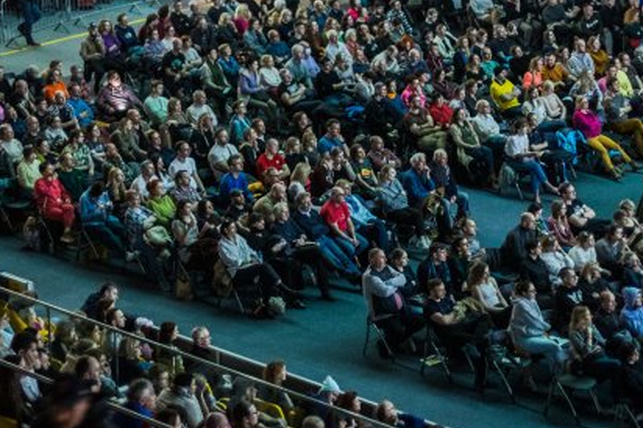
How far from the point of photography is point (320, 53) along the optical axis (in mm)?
20839

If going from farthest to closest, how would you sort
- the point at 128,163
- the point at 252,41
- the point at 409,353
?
1. the point at 252,41
2. the point at 128,163
3. the point at 409,353

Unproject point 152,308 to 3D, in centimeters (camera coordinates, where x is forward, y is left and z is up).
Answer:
(1589, 153, -85)

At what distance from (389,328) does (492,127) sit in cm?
508

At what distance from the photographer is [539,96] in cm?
1948

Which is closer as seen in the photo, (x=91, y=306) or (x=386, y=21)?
(x=91, y=306)

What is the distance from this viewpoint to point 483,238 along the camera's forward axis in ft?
58.1

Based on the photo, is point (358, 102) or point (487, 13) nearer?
point (358, 102)

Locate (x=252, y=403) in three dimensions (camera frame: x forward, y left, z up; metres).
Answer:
(11.22, 0.44, -1.20)

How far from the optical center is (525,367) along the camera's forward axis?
1405 cm

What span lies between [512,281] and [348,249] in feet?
6.47

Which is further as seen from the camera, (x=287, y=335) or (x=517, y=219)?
(x=517, y=219)

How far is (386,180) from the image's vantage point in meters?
17.2

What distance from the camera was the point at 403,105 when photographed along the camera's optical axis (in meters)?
19.7

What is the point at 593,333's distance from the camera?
13.6 m

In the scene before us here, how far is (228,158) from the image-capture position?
17589mm

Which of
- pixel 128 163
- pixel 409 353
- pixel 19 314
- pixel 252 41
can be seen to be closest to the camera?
pixel 19 314

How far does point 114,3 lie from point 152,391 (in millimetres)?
16397

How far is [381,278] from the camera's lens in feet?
48.1

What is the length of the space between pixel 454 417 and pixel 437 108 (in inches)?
246

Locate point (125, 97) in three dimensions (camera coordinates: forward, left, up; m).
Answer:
(19.72, 2.21, 1.31)

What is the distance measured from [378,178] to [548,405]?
4.17m

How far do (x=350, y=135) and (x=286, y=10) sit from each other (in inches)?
136
